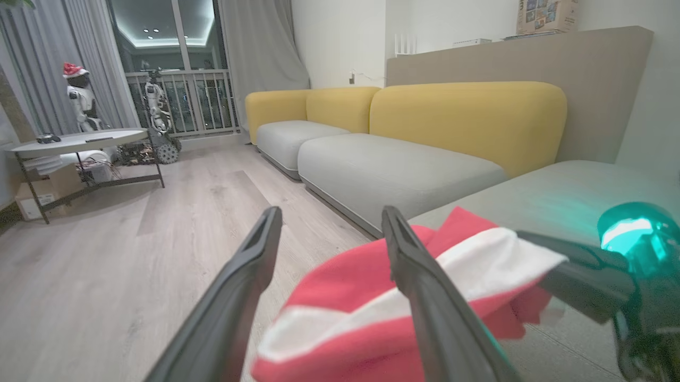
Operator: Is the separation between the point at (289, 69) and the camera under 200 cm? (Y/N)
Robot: N.
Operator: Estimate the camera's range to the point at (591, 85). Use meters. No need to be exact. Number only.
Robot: 1.03
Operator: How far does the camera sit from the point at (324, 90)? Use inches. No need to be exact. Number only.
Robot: 107
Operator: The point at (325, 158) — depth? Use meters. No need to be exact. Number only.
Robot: 1.51
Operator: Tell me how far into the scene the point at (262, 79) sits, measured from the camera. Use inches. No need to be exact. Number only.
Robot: 135
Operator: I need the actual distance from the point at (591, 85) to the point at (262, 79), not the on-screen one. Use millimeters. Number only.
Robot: 3307
